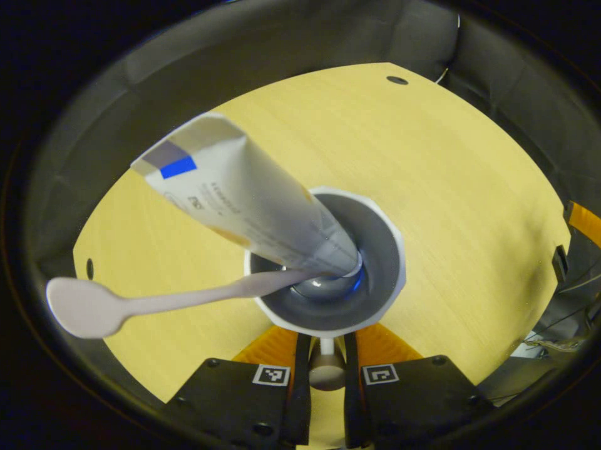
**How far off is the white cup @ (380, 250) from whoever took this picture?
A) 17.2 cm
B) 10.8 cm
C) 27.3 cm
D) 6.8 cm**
B) 10.8 cm

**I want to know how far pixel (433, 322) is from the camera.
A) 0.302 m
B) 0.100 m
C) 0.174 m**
C) 0.174 m

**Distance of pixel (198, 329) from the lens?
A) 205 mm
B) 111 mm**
A) 205 mm

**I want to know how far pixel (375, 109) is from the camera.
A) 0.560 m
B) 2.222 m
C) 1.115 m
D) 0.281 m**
D) 0.281 m

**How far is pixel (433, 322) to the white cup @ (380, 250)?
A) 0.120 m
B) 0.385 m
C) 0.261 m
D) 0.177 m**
D) 0.177 m

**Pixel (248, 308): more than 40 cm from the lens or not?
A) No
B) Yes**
A) No

